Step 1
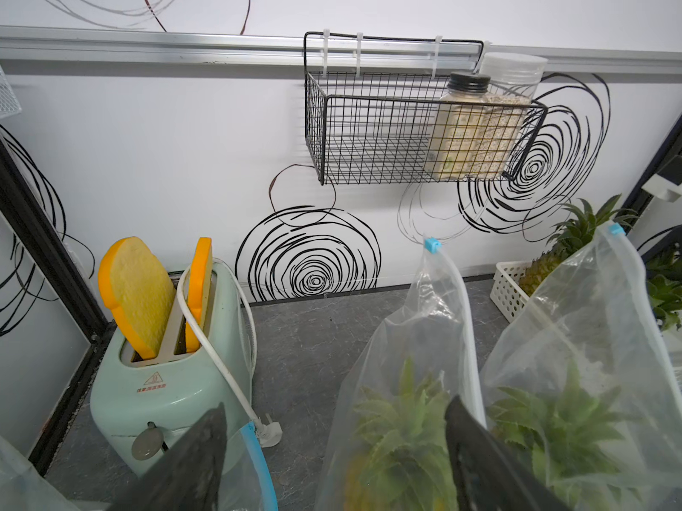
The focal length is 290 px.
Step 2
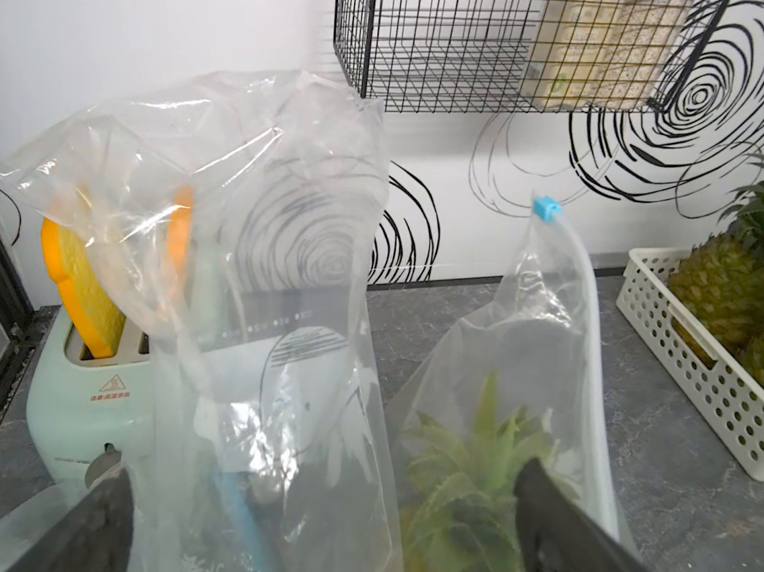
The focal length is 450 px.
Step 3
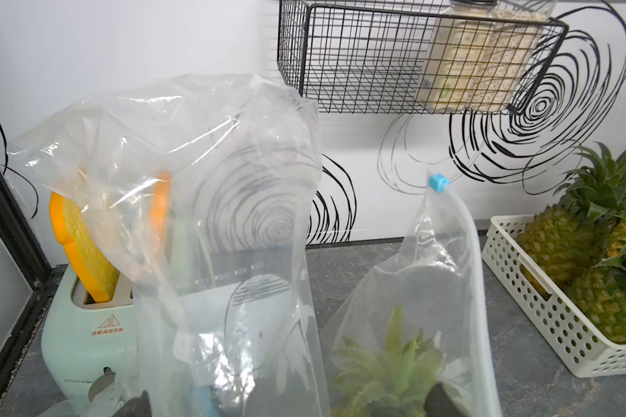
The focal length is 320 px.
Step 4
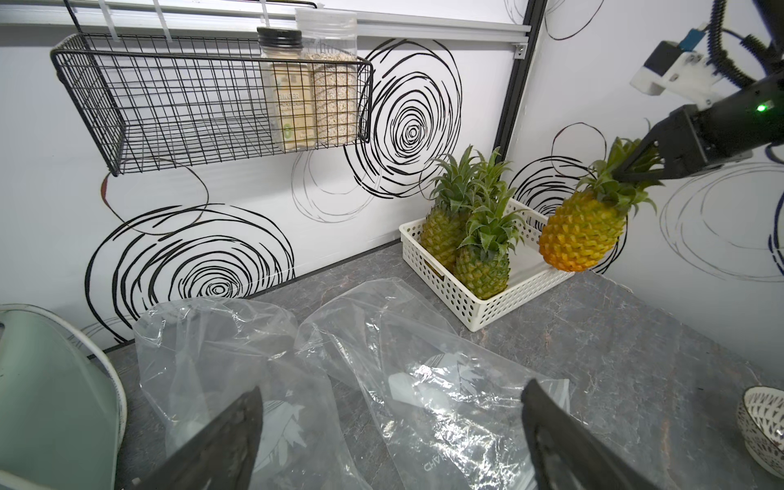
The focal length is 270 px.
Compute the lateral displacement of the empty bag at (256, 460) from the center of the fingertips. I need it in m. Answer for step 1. Left 0.081 m.
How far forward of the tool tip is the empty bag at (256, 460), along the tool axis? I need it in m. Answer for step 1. 0.115 m.
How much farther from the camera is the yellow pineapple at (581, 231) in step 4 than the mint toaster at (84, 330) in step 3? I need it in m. 0.142 m.
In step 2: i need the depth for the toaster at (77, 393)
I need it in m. 0.300 m.
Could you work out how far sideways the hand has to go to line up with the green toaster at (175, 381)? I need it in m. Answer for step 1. Left 0.153 m.
